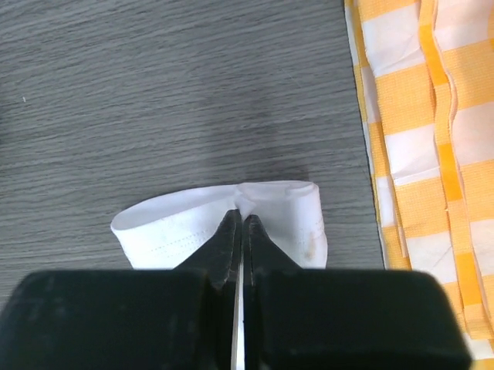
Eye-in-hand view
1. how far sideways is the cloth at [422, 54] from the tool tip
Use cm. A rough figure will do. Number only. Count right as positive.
+7
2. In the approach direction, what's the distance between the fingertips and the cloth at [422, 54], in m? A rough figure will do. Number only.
0.04
